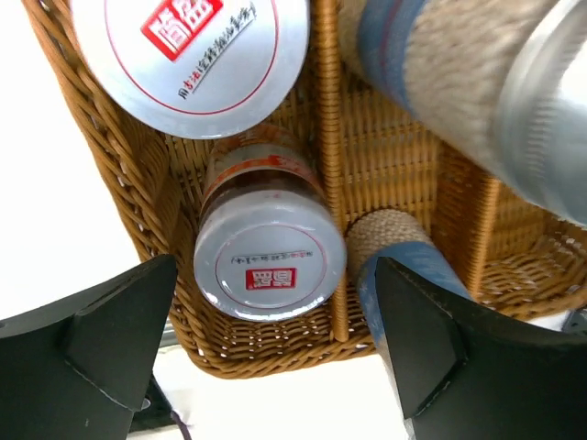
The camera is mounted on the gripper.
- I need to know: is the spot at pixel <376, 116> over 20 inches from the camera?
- No
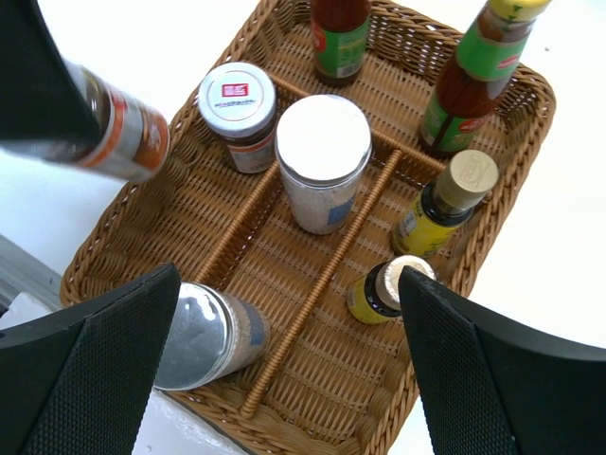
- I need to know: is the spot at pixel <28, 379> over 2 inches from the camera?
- Yes
